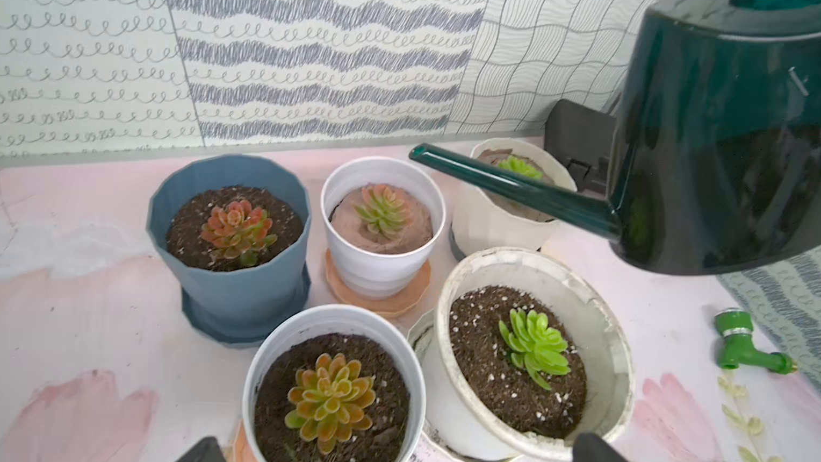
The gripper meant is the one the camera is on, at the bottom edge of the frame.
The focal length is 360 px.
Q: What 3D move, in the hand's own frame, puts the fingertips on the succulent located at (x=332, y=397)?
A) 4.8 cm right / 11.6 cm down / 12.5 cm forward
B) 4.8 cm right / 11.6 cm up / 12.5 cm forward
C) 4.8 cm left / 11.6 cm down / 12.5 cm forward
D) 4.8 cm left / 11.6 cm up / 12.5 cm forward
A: C) 4.8 cm left / 11.6 cm down / 12.5 cm forward
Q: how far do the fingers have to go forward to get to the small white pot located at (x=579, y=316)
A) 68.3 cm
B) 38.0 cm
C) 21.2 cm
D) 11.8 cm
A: C) 21.2 cm
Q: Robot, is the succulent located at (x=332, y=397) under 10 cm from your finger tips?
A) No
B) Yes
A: A) No
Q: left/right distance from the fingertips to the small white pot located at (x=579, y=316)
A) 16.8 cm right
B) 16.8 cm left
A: A) 16.8 cm right
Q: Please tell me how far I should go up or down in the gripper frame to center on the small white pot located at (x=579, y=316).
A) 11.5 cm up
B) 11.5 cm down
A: B) 11.5 cm down
